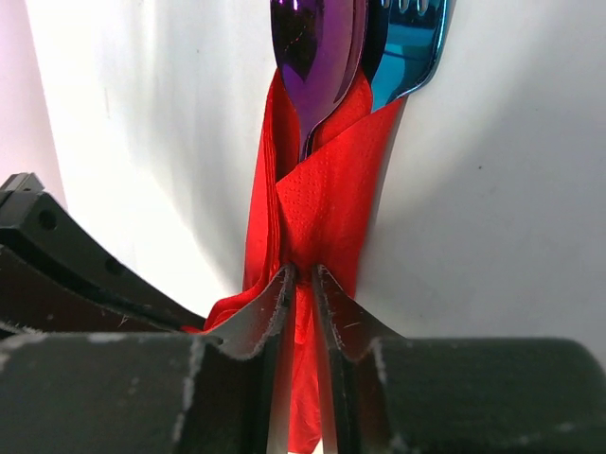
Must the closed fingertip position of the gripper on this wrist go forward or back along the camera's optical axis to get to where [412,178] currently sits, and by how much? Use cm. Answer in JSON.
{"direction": "back", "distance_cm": 4.0}

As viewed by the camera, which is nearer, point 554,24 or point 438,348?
point 438,348

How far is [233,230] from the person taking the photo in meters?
0.20

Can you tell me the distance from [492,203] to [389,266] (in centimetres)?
4.2

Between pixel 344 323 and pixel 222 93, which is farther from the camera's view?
pixel 222 93

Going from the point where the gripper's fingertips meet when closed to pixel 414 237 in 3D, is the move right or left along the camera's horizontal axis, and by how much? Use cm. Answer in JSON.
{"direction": "right", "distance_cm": 3.4}

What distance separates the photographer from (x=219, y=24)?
15.9 cm

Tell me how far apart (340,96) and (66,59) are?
37.4 cm

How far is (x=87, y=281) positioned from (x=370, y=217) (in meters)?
0.12

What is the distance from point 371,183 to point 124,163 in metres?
0.27

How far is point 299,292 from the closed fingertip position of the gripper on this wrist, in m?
0.009

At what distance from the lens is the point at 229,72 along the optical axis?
16.3cm

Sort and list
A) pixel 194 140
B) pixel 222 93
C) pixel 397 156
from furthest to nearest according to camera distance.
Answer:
pixel 194 140 → pixel 222 93 → pixel 397 156

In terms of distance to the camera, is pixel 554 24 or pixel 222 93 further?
pixel 222 93

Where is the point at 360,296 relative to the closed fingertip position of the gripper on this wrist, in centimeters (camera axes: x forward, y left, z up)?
(-0.8, -2.1, -0.9)

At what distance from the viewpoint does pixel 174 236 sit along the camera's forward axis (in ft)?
0.91

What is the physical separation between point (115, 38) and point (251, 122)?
0.17m

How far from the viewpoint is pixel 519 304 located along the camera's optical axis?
96 mm

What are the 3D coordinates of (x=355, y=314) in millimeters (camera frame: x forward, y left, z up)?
(93, -12, -21)

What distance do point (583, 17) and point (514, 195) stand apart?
1.48 inches

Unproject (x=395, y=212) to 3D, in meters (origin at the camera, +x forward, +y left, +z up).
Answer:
(0.118, -0.028, 0.006)

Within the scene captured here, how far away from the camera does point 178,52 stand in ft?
0.63

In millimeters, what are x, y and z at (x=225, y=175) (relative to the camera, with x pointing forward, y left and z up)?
(192, 42, 28)

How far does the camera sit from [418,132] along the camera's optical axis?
0.10m

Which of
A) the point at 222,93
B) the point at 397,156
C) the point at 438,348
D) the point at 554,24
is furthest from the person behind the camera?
the point at 222,93

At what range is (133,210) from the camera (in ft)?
1.10

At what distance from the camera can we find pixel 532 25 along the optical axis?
3.02 inches
